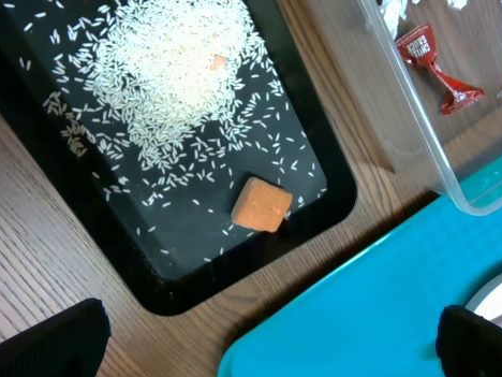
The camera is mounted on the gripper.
claw tip to the black tray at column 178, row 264 distance: 21 cm.
claw tip to the red wrapper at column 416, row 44 distance: 27 cm.
